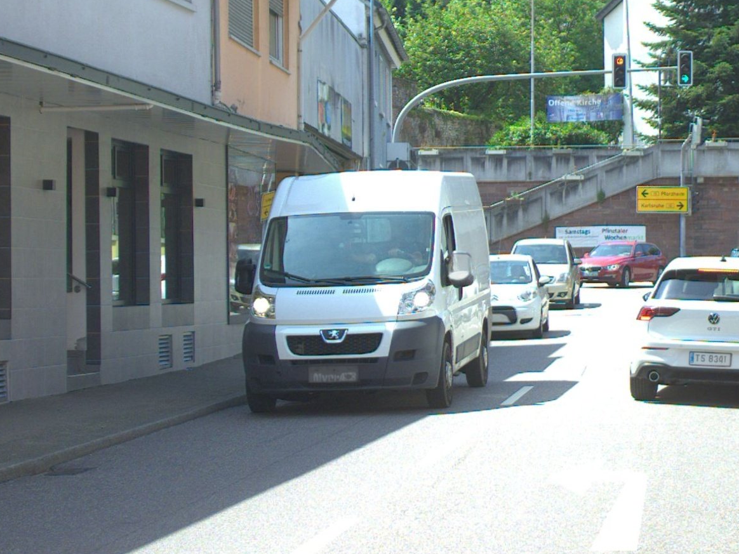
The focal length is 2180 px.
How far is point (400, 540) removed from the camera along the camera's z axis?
11717mm

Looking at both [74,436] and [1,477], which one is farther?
[74,436]

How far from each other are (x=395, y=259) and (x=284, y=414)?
2212 mm

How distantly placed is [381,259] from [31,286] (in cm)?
360

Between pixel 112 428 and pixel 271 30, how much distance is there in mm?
14644

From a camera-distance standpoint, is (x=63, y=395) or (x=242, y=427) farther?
(x=63, y=395)

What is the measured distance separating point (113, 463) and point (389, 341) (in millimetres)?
5081

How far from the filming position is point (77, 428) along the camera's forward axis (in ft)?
62.2

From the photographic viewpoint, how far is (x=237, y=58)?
2925 centimetres

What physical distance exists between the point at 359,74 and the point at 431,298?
22.2 meters

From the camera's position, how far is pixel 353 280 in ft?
72.2

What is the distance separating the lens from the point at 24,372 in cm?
2151

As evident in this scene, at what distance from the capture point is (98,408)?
68.5ft

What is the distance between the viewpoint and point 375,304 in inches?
850

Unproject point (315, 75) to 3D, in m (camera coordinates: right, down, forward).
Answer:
(-0.91, -3.35, 36.56)

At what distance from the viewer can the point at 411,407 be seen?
21.8 meters

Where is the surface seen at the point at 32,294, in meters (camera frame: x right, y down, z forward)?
(-3.35, 0.17, 21.71)

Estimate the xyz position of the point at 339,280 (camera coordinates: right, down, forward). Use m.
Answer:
(-0.30, 0.03, 21.92)

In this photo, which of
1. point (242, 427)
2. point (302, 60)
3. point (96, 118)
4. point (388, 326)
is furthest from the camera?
point (302, 60)

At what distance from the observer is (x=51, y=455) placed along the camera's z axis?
1659 centimetres

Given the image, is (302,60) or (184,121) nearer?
(184,121)

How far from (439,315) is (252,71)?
9.90 metres

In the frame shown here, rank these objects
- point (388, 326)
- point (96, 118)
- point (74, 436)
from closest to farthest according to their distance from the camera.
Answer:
point (74, 436), point (388, 326), point (96, 118)
